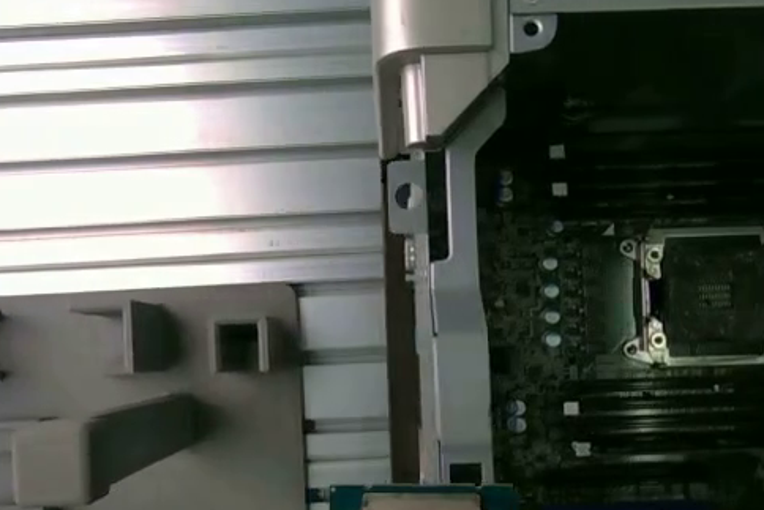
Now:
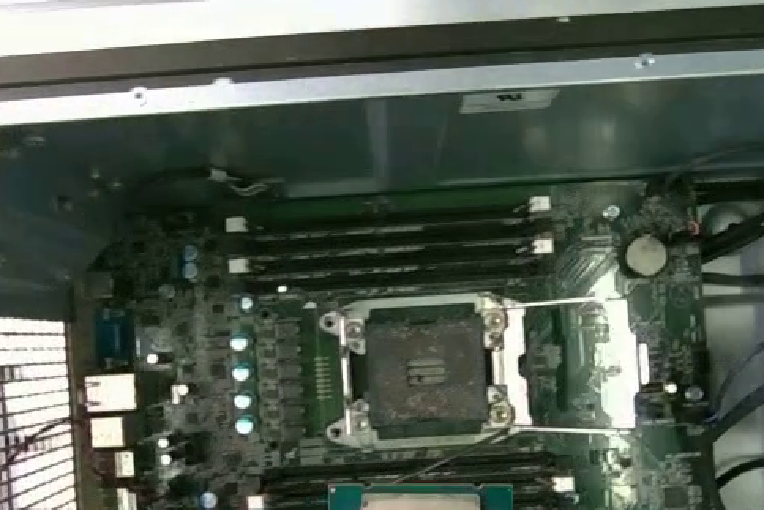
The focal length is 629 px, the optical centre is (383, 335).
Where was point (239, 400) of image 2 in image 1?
[548, 316]
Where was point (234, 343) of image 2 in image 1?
[546, 263]
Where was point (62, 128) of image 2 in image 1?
[598, 21]
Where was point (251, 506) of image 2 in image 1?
[567, 411]
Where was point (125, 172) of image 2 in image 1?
[514, 89]
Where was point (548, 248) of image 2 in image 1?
out of view
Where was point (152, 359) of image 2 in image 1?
hidden
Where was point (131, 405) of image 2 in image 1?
hidden
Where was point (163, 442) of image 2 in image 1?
hidden
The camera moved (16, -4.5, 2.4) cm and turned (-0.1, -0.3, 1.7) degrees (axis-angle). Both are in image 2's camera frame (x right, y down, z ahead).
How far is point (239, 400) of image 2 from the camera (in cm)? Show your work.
Same point in image 1: (548, 316)
Lens distortion: small
With the camera's turn undone = (548, 316) rotated by (0.1, 0.3, -1.7) degrees = (551, 310)
Parallax in x = 551 - 239 = 312 px
Pixels from centre = 551 - 383 = 168 px
Depth = (focal length * move right - pixels from centre * move ahead) / parallax = (629 * 16 - 168 * 2.4) / 312 = (10064 - 403.2) / 312 = 9660.8 / 312 = 31.0 cm
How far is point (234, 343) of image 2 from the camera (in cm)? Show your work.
Same point in image 1: (546, 263)
Lens distortion: small
With the camera's turn undone = (546, 263) rotated by (0.1, 0.3, -1.7) degrees = (547, 257)
Parallax in x = 547 - 234 = 313 px
Pixels from centre = 547 - 383 = 164 px
Depth = (focal length * move right - pixels from centre * move ahead) / parallax = (629 * 16 - 164 * 2.4) / 313 = (10064 - 393.6) / 313 = 9670.4 / 313 = 30.9 cm
